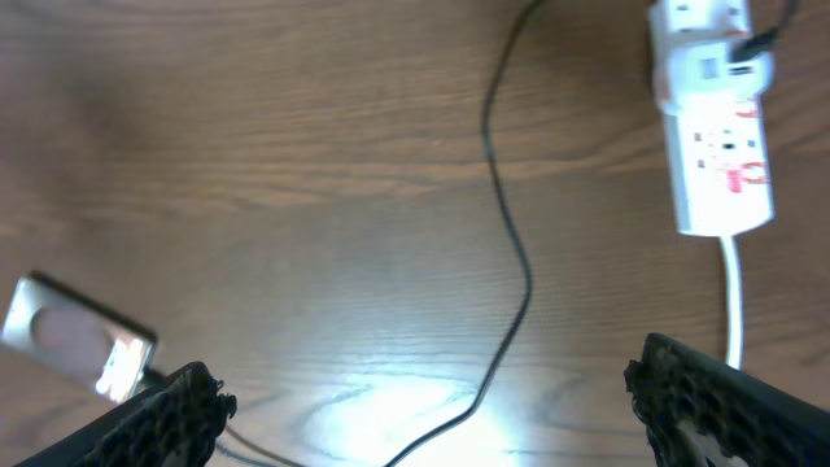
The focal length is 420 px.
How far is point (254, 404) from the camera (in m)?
0.41
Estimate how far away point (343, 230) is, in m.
0.40
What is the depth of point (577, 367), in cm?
37.5
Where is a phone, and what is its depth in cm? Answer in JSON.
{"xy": [65, 330], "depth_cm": 43.4}
